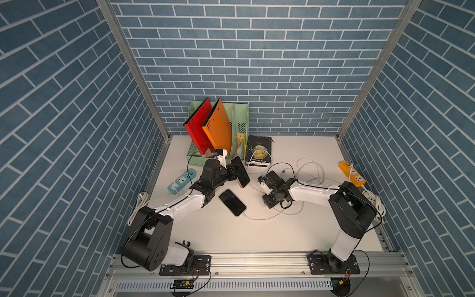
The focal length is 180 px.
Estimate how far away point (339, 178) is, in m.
1.023
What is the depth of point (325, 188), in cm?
55.4
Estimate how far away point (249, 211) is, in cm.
90.6
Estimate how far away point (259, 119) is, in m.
1.174
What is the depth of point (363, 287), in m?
0.701
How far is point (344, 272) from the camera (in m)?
0.735
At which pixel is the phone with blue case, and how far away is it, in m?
(236, 207), 0.913 m
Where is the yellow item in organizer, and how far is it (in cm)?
(241, 150), 109.6 cm
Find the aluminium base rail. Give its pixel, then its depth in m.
(256, 276), 0.737 m
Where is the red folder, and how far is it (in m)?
(194, 124), 0.887 m
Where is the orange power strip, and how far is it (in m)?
(346, 167), 1.044 m
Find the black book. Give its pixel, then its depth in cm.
(258, 154), 110.2 cm
